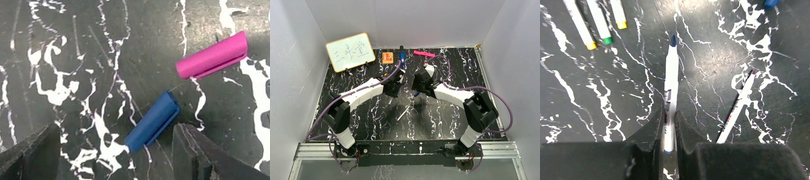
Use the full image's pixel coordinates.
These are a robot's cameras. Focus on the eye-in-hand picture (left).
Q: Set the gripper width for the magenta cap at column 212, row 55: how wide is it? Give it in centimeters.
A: About 1.5 cm, judging by the image.
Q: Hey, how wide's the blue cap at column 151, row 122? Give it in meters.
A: Roughly 0.015 m.
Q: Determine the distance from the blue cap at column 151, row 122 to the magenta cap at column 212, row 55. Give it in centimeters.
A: It's about 5.3 cm.
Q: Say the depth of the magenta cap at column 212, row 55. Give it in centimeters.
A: 19.0 cm from the camera.
